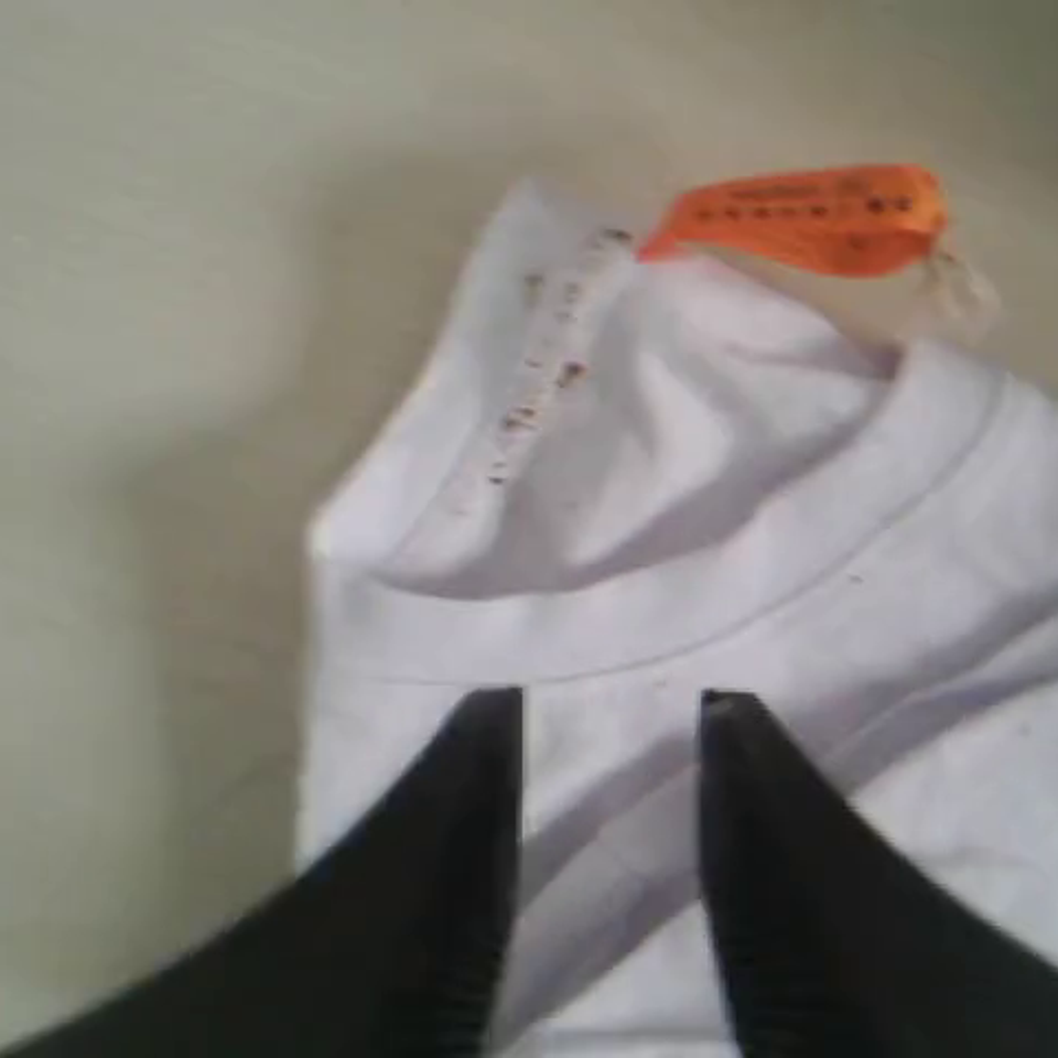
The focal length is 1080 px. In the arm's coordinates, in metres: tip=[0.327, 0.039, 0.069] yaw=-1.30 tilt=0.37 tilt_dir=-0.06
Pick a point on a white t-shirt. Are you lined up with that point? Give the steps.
White t-shirt: at (649, 490)
Where the gripper would land: (557, 641)
Error right in the picture ~ 0.017 m
Error up in the picture ~ 0.029 m
Picture right, in the arm's axes = (cos(yaw), sin(yaw)) = (cos(-1.30), sin(-1.30)) = (0.267, -0.964)
Picture up, in the arm's axes = (-sin(yaw), cos(yaw)) = (0.964, 0.267)
Move = error right * picture right + error up * picture up = 0.017 * (0.267, -0.964) + 0.029 * (0.964, 0.267) = (0.032, -0.009) m
Target = tip + move = (0.327, 0.039) + (0.032, -0.009) = (0.359, 0.030) m
Length of the move = sqrt(0.032**2 + (-0.009)**2) = 0.033 m
Lined up (within 0.02 m)? 0.033 >= 0.02, so no
